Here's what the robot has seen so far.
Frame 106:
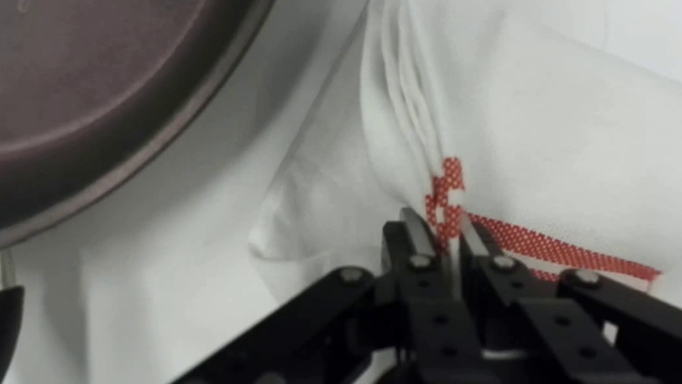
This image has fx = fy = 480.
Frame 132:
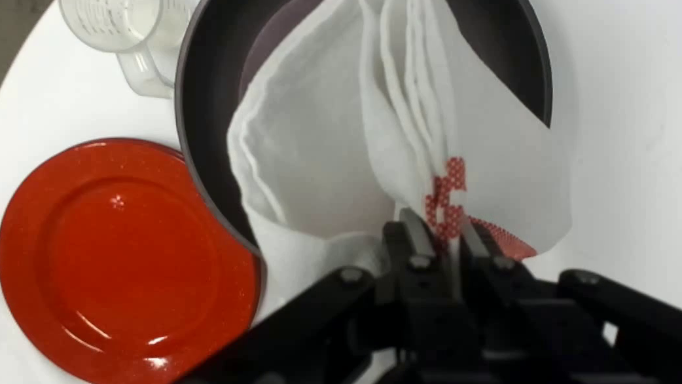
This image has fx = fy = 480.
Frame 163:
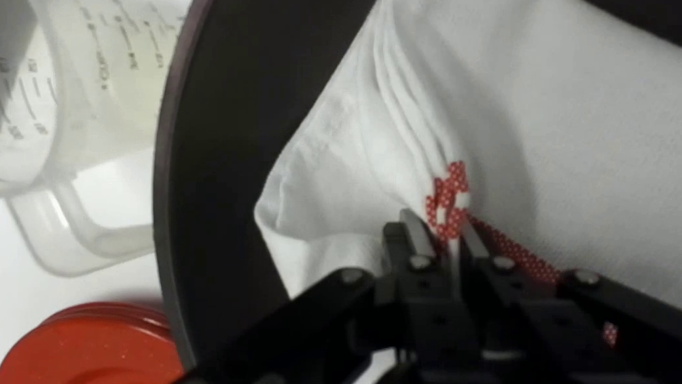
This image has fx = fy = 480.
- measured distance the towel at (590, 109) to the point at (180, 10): 0.178 metres
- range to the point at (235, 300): 0.212 metres
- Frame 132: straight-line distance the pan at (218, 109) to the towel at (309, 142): 0.292 metres
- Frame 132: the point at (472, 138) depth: 0.160 metres
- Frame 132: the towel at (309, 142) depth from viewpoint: 0.178 metres
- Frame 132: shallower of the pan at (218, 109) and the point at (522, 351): The point at (522, 351)
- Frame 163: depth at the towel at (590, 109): 0.151 metres
